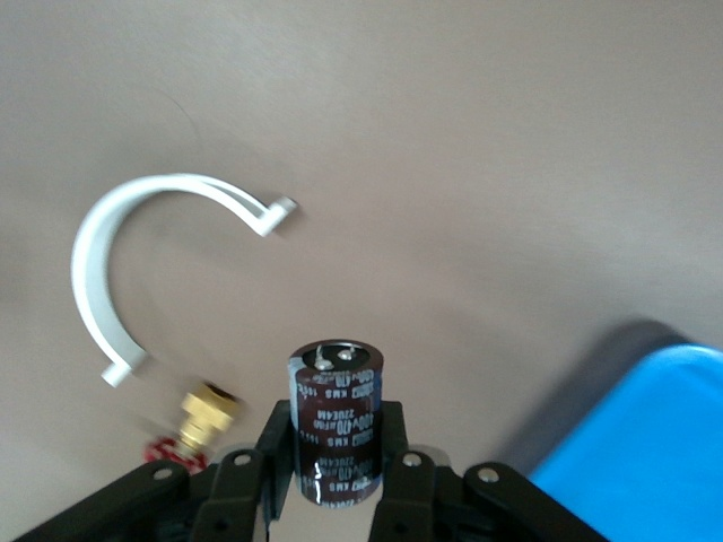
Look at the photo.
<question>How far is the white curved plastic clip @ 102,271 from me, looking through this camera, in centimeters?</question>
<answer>33 cm</answer>
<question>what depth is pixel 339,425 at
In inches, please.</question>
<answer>5 in</answer>
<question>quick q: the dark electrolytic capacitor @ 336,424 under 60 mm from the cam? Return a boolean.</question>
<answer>false</answer>
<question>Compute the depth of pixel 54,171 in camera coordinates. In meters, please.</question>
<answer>0.31 m</answer>
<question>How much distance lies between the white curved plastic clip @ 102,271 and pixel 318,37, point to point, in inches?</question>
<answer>9 in</answer>
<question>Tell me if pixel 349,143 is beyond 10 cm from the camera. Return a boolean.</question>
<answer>true</answer>
